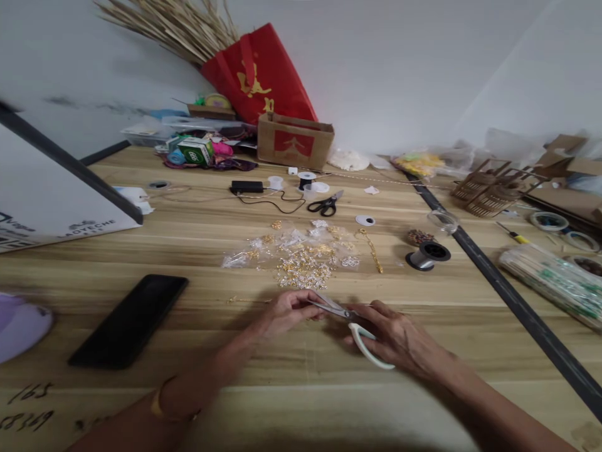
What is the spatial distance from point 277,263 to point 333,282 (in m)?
0.129

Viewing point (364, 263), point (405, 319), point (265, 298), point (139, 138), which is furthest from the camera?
point (139, 138)

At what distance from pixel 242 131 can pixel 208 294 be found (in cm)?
79.4

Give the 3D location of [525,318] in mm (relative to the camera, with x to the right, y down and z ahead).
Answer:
(451, 245, 350)

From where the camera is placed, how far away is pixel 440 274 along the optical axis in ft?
1.386

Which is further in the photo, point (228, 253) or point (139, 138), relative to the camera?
point (139, 138)

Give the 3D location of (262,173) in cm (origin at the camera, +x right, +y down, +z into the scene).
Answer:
(-13.8, -25.5, 73.0)

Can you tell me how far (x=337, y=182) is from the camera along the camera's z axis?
0.724 m

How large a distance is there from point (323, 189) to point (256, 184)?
219 millimetres

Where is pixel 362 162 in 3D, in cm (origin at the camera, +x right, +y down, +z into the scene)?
(27.6, -37.0, 85.0)

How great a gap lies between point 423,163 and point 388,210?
0.441 m

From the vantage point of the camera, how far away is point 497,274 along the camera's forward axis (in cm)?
43.2

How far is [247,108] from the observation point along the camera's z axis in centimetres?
76.6

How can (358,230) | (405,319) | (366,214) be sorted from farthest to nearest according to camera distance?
(366,214)
(358,230)
(405,319)

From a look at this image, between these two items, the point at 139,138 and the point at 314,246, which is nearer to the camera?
the point at 314,246

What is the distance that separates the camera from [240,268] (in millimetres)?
408

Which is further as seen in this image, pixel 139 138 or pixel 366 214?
pixel 139 138

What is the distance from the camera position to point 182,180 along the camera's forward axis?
66.0 cm

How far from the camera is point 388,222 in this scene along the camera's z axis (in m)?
0.562

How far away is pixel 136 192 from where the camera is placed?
55.8 centimetres

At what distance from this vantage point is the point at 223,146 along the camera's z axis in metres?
0.776

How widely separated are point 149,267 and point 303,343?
0.345 metres

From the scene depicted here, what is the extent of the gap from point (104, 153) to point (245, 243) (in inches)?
28.06
